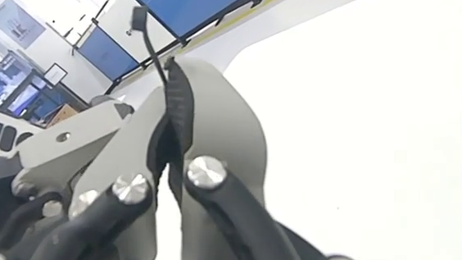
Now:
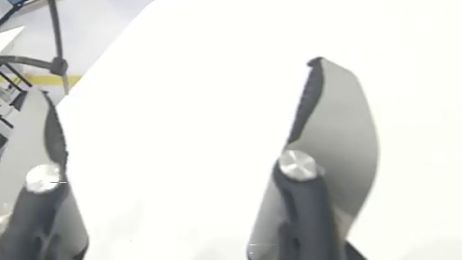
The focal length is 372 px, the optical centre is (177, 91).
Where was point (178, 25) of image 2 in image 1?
[270, 66]
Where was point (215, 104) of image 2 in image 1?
[321, 133]
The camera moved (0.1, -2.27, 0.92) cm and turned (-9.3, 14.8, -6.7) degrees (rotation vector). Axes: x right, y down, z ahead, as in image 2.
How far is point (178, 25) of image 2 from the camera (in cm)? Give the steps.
In image 1: (270, 66)
Lens distortion: small
Without the rotation = (270, 66) rotated by (9.3, -14.8, 6.7) degrees = (179, 11)
Shift in y = 11 − 25 = -14 px
Pixels from centre = 11 − 91 = -80 px
Depth = (focal length × move down − pixels from centre × move ahead) ÷ shift = (372 × (-2.27) − (-80) × 0.92) ÷ (-14) = (-844.44 − (-73.6)) ÷ (-14) = -770.84 ÷ (-14) = 55.1 cm
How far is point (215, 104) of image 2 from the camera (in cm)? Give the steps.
In image 1: (321, 133)
Lens distortion: small
Without the rotation = (321, 133) rotated by (9.3, -14.8, 6.7) degrees = (216, 82)
Shift in y = 82 − 104 = -22 px
Pixels from centre = 82 − 91 = -9 px
Depth = (focal length × move down − pixels from centre × move ahead) ÷ shift = (372 × (-2.27) − (-9) × 0.92) ÷ (-22) = (-844.44 − (-8.28)) ÷ (-22) = -836.16 ÷ (-22) = 38.0 cm
